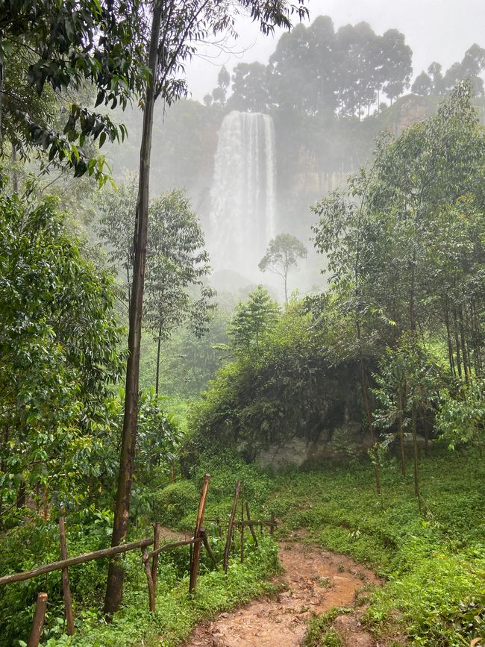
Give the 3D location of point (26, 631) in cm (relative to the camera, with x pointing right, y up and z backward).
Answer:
(-281, -401, -491)

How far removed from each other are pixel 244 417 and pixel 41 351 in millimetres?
11756

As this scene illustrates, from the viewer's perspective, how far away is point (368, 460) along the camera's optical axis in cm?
1399

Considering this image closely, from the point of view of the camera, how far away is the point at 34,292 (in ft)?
17.1

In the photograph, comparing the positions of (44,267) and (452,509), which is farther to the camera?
(452,509)

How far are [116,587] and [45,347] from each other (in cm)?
351

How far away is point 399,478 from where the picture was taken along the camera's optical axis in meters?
12.0

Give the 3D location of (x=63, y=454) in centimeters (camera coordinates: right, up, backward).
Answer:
(-248, -181, -523)

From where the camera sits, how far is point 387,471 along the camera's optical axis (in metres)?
12.7

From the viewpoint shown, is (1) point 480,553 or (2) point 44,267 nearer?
(2) point 44,267

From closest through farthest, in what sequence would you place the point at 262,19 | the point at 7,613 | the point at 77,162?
the point at 77,162
the point at 7,613
the point at 262,19

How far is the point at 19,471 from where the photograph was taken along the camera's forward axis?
17.0 ft

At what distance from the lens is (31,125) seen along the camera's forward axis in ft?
13.0

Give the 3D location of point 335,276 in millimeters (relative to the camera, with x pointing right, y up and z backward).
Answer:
(3251, 1645, -13195)

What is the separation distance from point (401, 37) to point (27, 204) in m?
69.1

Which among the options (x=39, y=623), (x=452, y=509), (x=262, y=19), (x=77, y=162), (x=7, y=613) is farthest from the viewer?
(x=452, y=509)

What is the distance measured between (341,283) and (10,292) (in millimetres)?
10533

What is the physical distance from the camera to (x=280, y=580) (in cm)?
776

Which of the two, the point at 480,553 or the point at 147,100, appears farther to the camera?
the point at 480,553

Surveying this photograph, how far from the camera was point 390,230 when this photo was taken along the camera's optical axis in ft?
39.7

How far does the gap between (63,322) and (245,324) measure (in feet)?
38.8

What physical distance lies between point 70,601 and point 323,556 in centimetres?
665

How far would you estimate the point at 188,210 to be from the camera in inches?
711
